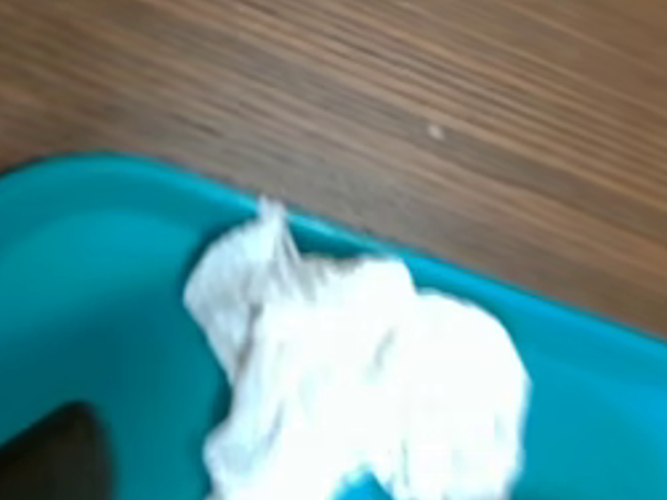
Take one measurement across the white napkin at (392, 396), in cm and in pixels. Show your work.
Real size ≈ 8.6 cm
Endpoints: (229, 380), (525, 410)
Size in pixels = √((525 - 229)² + (410 - 380)²) = 298 px
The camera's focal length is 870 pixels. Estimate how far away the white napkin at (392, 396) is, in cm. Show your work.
Distance = focal length × real size / size in pixels = 870 × 8.6 / 298 = 25.1 cm
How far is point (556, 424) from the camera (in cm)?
27.1
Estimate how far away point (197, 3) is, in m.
0.24
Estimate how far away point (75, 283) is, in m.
0.23
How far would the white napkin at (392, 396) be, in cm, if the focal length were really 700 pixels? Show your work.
Distance = focal length × real size / size in pixels = 700 × 8.6 / 298 = 20.2 cm
